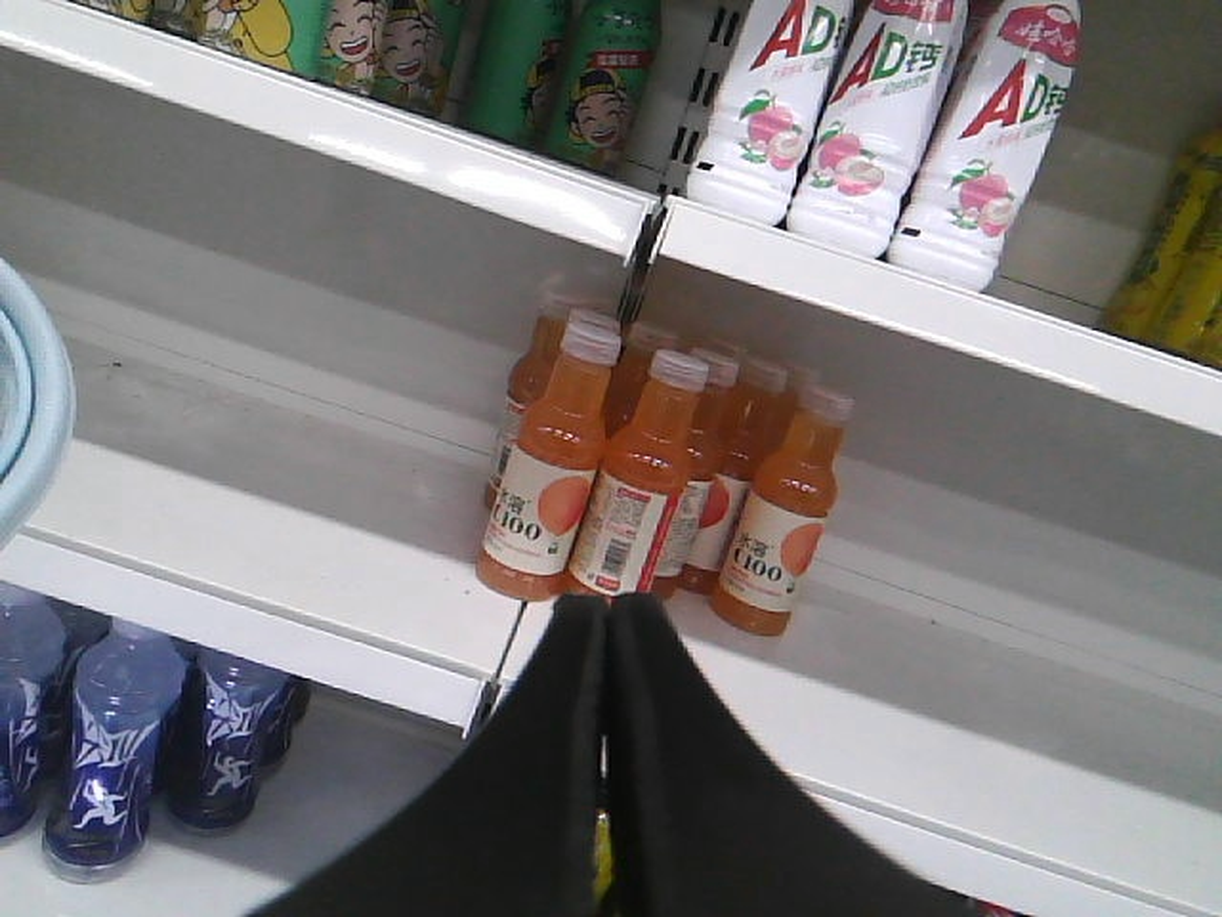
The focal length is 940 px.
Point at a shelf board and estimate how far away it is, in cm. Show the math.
Location: (566, 201)
Endpoints: (312, 149), (332, 91)
Size in pixels = sqrt((332 - 312)^2 + (149 - 91)^2) = 61 px
Real size: about 3.0 cm
Depth = focal length * real size / size in pixels = 940 * 3.0 / 61 = 46.2 cm
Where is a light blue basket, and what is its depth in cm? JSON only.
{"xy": [35, 371], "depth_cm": 24.8}
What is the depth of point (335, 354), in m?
0.872
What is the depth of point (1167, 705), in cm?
86.4
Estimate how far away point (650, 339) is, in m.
0.756
